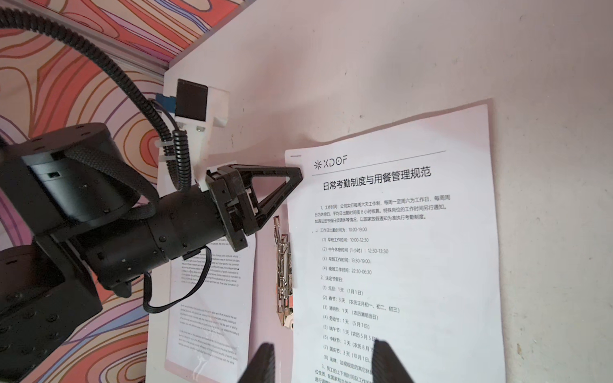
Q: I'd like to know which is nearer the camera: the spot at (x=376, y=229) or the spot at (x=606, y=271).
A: Going with the spot at (x=606, y=271).
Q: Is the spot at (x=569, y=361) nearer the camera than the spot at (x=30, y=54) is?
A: yep
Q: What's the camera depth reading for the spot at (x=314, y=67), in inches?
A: Depth: 13.7 inches.
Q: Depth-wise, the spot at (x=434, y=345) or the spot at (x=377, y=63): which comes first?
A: The spot at (x=434, y=345) sits closer.
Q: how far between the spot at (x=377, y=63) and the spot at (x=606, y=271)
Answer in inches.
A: About 9.5 inches, straight-line.
